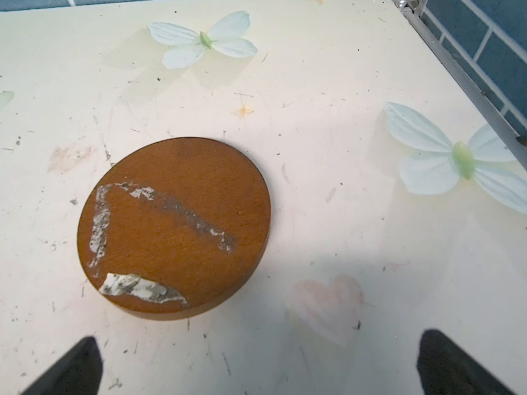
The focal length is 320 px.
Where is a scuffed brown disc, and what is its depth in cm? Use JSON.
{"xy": [175, 227], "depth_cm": 18.3}
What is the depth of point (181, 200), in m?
0.193
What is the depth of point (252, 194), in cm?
19.6
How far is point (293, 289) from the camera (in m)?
0.173
